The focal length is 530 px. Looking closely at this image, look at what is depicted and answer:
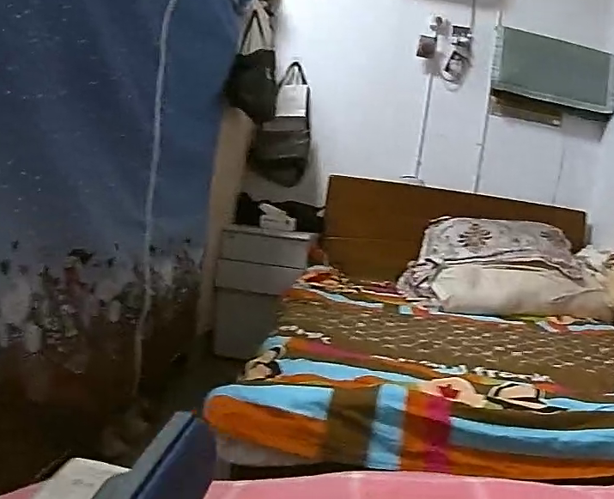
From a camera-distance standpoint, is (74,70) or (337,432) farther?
(74,70)

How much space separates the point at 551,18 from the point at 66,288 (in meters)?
2.90

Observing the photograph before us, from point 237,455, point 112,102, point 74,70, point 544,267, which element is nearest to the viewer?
point 237,455

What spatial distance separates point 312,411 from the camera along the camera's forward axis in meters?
0.77

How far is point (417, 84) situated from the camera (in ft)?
9.07

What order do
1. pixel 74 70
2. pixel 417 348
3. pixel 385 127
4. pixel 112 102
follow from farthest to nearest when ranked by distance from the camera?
pixel 385 127, pixel 417 348, pixel 112 102, pixel 74 70

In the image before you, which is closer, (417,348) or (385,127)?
(417,348)

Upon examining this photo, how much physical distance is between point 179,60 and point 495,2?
6.861 ft

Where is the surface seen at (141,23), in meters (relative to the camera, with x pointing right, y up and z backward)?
(-0.427, 0.536, -1.158)

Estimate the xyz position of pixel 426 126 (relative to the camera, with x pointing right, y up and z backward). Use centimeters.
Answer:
(63.1, 67.4, -276.9)

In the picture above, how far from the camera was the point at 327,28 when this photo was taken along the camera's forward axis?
9.187 ft

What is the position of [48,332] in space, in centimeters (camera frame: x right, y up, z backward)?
(-51.6, -15.2, -94.0)

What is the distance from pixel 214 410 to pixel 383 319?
1.12 metres

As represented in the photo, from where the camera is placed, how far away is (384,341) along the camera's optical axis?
149.6 cm

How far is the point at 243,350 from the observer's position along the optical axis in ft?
7.90

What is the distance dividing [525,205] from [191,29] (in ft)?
6.46

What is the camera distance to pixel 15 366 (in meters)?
0.83

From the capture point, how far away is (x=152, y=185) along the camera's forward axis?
1.39m

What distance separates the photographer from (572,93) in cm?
258.7

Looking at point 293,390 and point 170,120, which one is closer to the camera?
point 293,390

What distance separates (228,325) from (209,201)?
0.65 metres

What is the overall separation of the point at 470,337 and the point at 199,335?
1139 millimetres

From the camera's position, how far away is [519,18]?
2.68 meters
